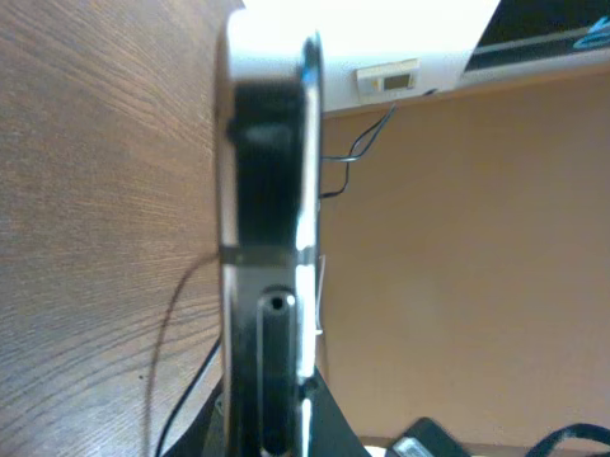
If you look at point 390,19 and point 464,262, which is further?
point 464,262

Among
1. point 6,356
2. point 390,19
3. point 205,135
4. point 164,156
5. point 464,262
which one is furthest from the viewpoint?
point 464,262

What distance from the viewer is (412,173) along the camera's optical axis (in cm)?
98.2

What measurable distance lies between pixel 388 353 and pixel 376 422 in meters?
0.16

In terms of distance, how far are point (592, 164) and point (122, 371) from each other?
1007mm

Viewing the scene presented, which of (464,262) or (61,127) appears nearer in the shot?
(61,127)

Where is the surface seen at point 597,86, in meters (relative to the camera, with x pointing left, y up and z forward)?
(-0.630, 0.306, 0.922)

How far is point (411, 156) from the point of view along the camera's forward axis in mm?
986

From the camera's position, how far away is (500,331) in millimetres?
915

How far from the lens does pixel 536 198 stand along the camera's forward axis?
36.28 inches

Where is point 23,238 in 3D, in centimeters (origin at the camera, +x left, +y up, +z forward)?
(12.3, -0.4, 17.2)

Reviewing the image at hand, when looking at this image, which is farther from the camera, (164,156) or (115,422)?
(164,156)

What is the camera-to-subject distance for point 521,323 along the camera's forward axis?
90.6 cm

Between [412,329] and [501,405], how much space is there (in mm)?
238

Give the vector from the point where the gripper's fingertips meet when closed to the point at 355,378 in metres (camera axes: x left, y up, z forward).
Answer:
(-0.123, -0.319, 0.879)

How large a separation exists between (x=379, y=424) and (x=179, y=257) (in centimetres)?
81.6

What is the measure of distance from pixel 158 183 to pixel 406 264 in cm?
76.4

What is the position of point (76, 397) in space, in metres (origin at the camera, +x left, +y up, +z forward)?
(0.112, -0.083, 0.194)

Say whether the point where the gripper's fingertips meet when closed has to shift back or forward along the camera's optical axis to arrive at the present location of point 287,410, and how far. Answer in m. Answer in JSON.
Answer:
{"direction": "back", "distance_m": 0.033}

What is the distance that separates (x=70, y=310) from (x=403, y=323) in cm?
85.3

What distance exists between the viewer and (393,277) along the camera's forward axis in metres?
0.97

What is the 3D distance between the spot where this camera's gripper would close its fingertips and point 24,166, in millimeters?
157

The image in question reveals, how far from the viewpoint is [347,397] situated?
3.198ft

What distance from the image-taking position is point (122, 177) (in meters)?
0.25

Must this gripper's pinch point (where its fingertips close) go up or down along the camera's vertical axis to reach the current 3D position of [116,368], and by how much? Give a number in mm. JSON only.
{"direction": "down", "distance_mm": 45}

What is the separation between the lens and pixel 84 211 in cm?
21.3

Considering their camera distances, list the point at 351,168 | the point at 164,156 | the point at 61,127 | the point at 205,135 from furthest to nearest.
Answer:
the point at 351,168 > the point at 205,135 > the point at 164,156 > the point at 61,127
